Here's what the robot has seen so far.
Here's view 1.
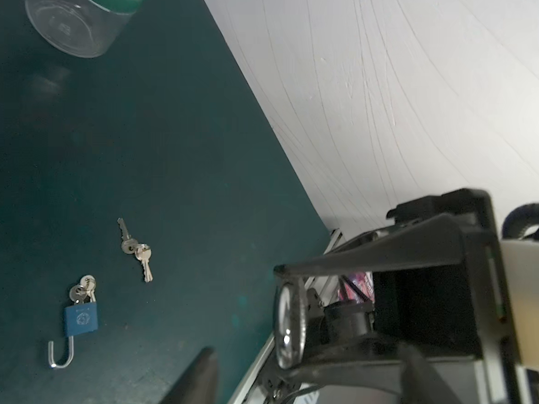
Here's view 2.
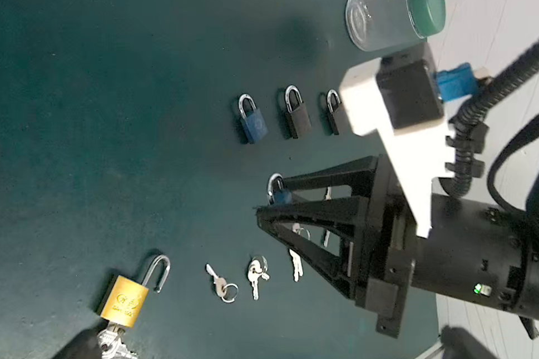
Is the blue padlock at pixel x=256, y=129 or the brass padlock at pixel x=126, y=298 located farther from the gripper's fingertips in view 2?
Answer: The blue padlock.
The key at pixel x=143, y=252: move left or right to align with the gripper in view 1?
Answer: Right.
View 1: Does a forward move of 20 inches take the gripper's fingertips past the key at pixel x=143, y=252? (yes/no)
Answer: Yes.
